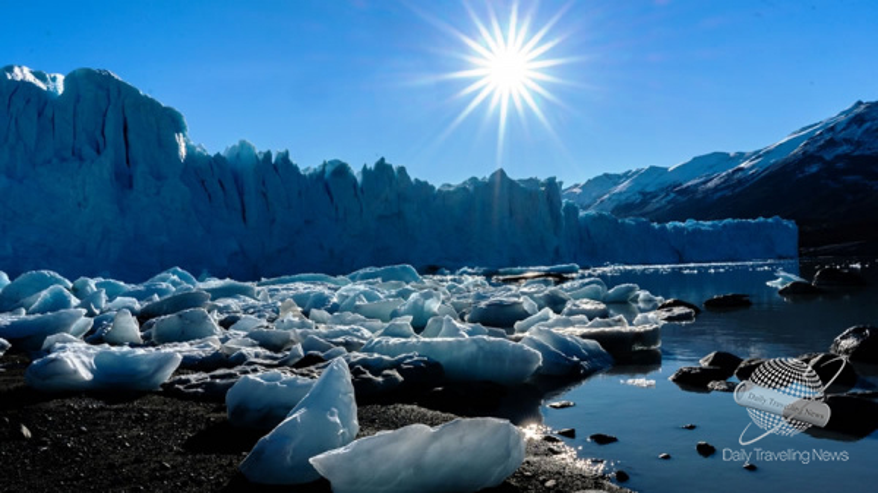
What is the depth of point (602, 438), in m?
3.54
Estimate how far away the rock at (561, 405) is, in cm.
446.5
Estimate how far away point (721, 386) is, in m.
4.85
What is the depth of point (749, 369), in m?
5.19
